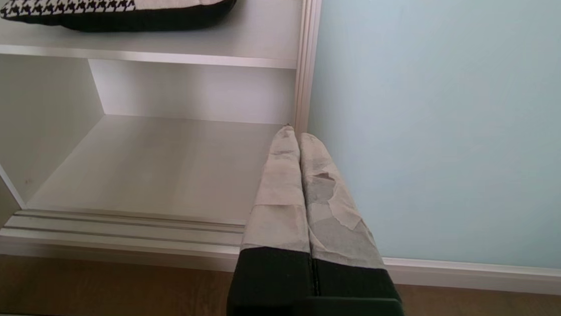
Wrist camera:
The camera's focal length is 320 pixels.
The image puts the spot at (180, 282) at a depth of 801 millimeters.
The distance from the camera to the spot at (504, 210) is 674 millimeters.
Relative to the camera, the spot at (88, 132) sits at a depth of 1113 millimeters.
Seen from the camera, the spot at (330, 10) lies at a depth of 428 millimeters.
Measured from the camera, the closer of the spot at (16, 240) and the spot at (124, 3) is the spot at (124, 3).
